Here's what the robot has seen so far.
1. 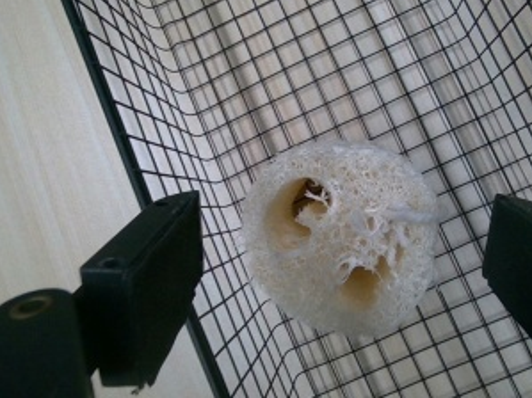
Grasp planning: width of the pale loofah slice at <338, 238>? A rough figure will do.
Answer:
~57 mm
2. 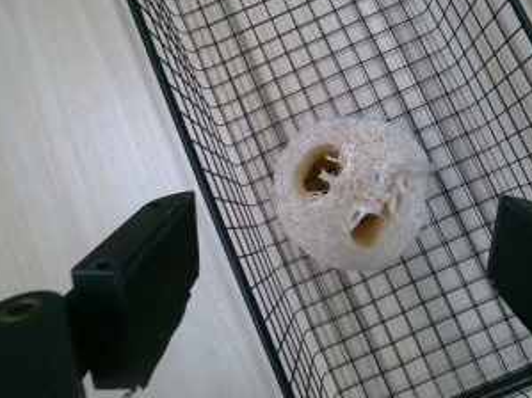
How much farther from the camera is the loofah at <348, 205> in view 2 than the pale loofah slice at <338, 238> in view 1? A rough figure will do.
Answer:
34 mm
